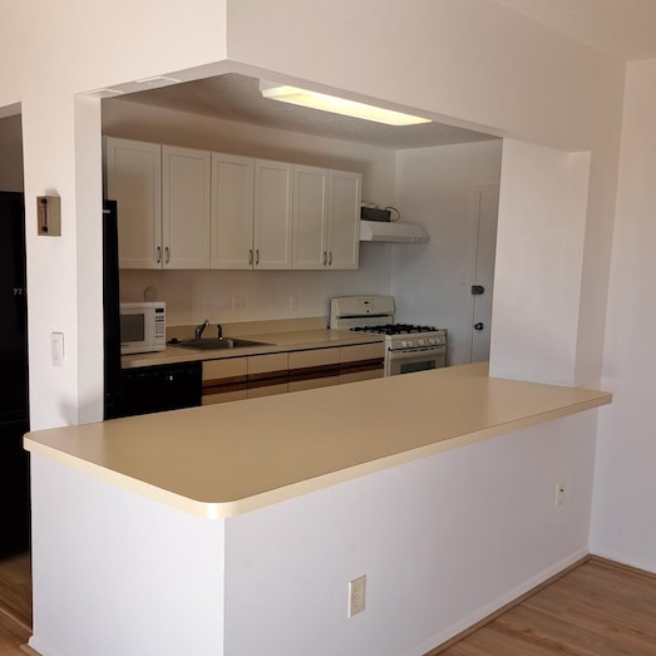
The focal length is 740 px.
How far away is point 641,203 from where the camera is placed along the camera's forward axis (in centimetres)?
344

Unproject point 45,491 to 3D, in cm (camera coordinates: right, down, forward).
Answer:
(-96, 55, 245)

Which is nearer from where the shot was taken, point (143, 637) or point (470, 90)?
point (143, 637)

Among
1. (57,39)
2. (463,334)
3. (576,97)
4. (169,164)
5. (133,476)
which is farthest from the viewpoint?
(463,334)

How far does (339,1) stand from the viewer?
212 centimetres

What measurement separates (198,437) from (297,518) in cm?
44

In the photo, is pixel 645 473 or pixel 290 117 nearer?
pixel 645 473

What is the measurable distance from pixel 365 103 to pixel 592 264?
5.15 feet

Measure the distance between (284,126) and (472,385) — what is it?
261 centimetres

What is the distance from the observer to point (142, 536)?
2081mm

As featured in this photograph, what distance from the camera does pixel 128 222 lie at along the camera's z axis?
400 centimetres

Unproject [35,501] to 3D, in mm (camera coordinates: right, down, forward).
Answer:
(-1011, 599, 2502)

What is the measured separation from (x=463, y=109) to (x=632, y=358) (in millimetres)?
1594

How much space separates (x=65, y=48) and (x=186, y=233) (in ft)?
6.74

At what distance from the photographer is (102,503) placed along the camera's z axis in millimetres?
2212

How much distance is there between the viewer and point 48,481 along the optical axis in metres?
2.44

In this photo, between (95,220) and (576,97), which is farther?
(576,97)

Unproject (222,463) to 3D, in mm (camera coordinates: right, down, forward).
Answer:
(-290, 372, 2004)

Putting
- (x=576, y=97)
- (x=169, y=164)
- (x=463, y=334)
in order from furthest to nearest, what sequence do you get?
(x=463, y=334) > (x=169, y=164) > (x=576, y=97)

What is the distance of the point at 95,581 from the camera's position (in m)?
2.26

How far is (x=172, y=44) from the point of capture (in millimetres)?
1978

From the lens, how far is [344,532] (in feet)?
7.30

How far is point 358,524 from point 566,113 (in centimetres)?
195
